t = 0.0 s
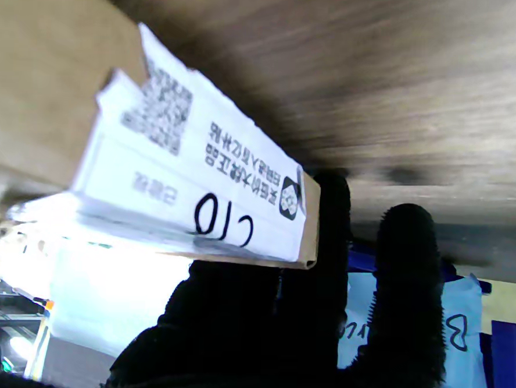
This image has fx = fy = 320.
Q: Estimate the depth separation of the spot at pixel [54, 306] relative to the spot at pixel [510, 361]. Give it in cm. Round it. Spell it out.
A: Sixty-six centimetres.
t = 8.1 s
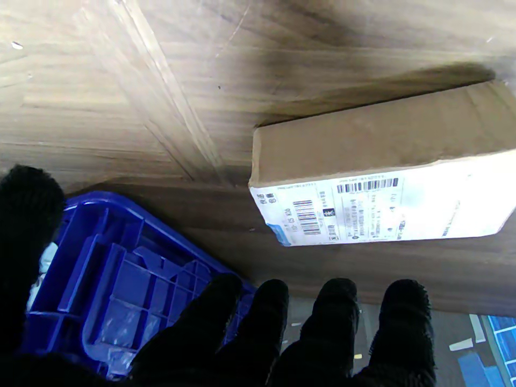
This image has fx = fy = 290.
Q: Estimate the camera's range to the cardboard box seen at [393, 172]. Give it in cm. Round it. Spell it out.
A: Fourteen centimetres.
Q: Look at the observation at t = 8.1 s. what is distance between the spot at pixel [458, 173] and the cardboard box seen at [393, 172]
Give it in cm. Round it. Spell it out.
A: Three centimetres.
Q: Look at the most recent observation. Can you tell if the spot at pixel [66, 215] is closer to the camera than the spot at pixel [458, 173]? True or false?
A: False.
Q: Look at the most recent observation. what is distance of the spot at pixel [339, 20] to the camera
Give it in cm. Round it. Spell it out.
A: Thirteen centimetres.
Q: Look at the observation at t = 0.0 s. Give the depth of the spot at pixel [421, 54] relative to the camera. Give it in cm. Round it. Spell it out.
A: Six centimetres.
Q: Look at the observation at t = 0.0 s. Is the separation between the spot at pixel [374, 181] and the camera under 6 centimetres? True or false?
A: False.
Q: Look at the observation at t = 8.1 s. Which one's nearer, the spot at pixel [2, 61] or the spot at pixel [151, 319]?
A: The spot at pixel [2, 61].
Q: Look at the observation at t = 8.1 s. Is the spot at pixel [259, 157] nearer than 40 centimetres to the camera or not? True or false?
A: True.
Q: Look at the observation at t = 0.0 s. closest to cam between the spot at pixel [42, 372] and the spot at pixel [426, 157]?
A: The spot at pixel [426, 157].
